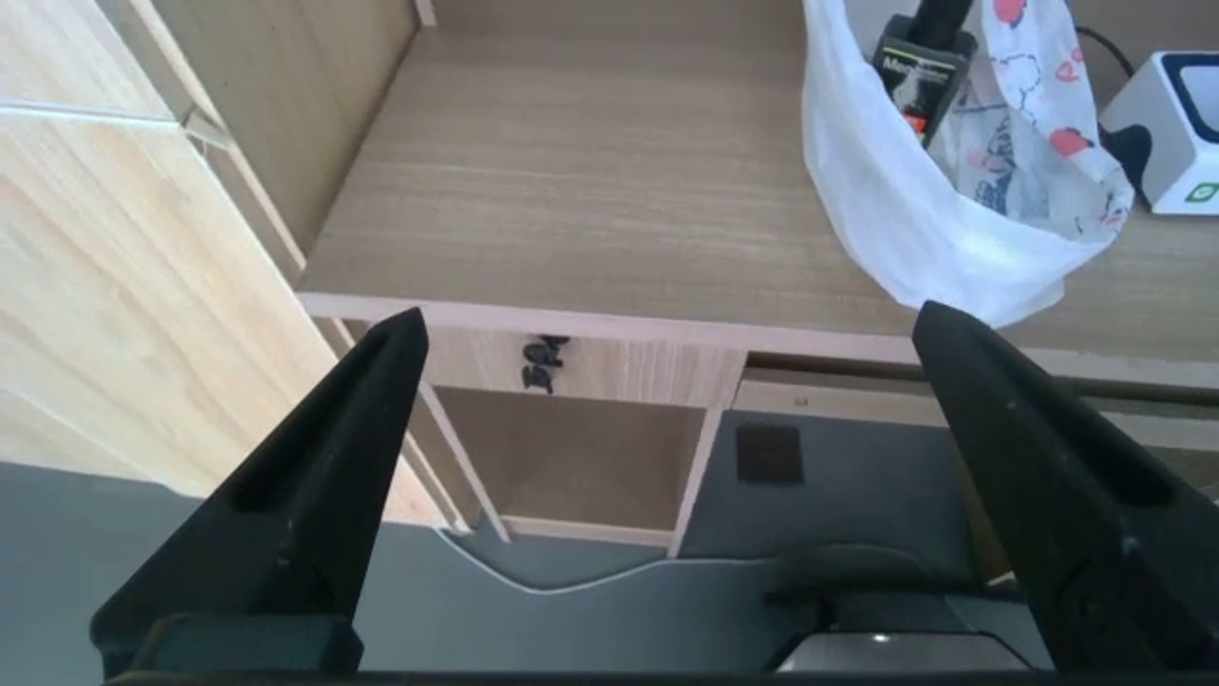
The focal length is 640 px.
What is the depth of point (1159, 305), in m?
0.420
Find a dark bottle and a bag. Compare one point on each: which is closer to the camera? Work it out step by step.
Dark bottle: pixel (924, 48), depth ≈ 41.1 cm
Bag: pixel (966, 235), depth ≈ 33.7 cm
Depths: 33.7 < 41.1
Closer: bag
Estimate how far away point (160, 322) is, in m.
0.540
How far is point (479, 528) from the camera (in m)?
1.050
